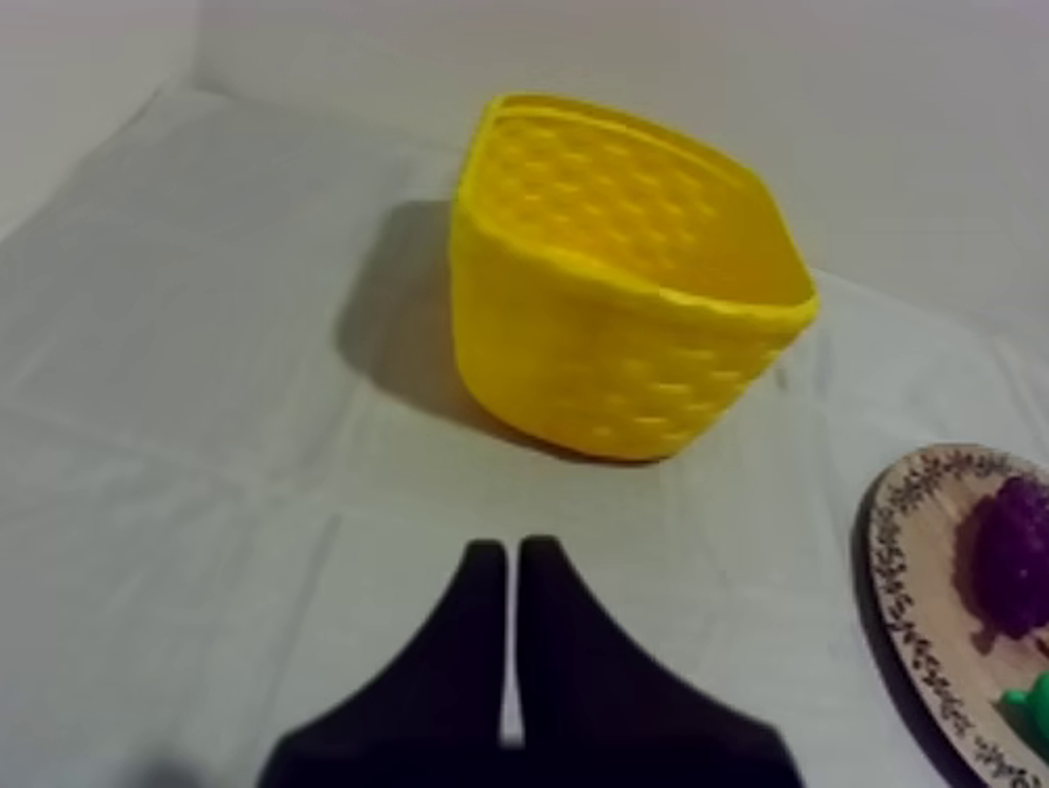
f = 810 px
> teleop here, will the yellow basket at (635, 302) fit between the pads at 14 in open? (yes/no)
yes
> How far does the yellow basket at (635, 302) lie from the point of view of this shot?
Looks like 346 mm.
